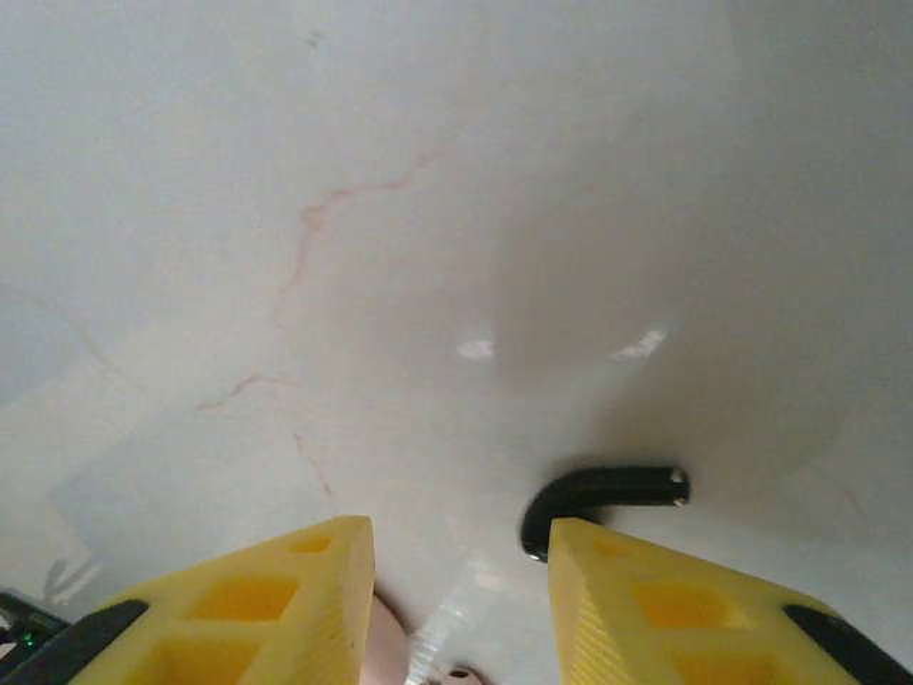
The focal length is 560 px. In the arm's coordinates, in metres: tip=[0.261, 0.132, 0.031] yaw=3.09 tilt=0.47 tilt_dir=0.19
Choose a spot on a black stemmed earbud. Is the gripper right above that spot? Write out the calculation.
Black stemmed earbud: pixel (599, 491)
Where the gripper would land: (507, 464)
Gap right in the image ≈ 0.018 m
Gap up in the image ≈ 0.004 m
Image right, in the arm's axes = (cos(yaw), sin(yaw)) = (cos(3.09), sin(3.09)) = (-0.999, 0.052)
Image up, in the arm's axes = (-sin(yaw), cos(yaw)) = (-0.052, -0.999)
Move = gap right × image right + gap up × image up = 0.018 × (-0.999, 0.052) + 0.004 × (-0.052, -0.999) = (-0.018, -0.003) m
Target = tip + move = (0.261, 0.132) + (-0.018, -0.003) = (0.243, 0.129) m
Distance to move = √((-0.018)² + (-0.003)²) = 0.018 m
Lined up (within 0.02 m)? 0.018 < 0.02, so yes
